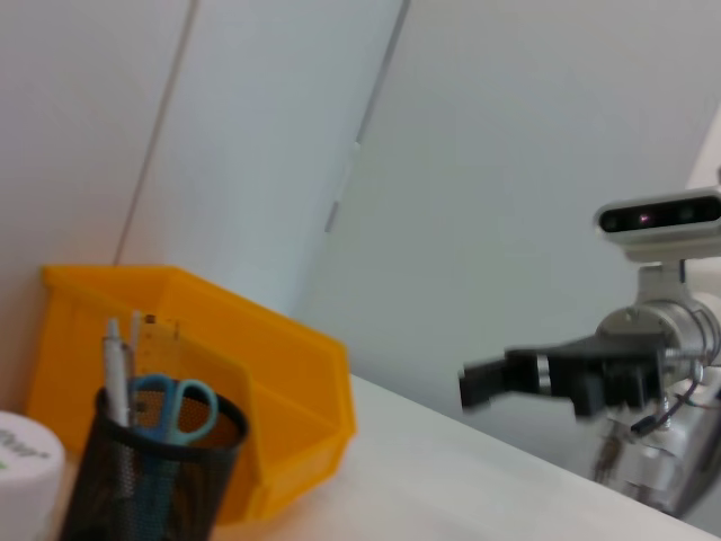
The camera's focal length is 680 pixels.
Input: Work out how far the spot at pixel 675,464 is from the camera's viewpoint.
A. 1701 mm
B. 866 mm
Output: A.
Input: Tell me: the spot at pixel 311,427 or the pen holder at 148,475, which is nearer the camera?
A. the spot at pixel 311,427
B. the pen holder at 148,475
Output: B.
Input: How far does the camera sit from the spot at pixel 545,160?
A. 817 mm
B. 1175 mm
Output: A.
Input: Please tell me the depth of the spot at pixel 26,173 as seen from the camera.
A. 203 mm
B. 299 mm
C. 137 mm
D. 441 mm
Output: D.
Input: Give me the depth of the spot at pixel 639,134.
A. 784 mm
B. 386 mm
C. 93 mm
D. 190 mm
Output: A.
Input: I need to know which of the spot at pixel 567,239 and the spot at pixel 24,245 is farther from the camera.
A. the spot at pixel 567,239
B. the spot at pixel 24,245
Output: A.
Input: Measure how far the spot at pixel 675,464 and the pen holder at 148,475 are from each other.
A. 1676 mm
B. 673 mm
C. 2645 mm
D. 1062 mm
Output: A.
